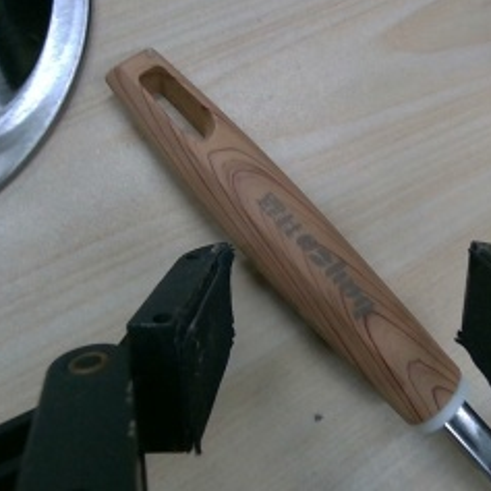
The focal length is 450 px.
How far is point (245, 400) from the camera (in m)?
0.126
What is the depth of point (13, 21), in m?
0.114
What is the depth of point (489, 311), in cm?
8.9
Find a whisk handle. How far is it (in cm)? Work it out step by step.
Pixel: (305, 260)
Opposite edges: (124, 61), (450, 417)
Span in pixels = √((450 - 124)² + (417 - 61)²) = 483 px
Real span ≈ 13.0 cm
Depth = focal length × real span / span in pixels = 450 × 13.0 / 483 = 12.1 cm
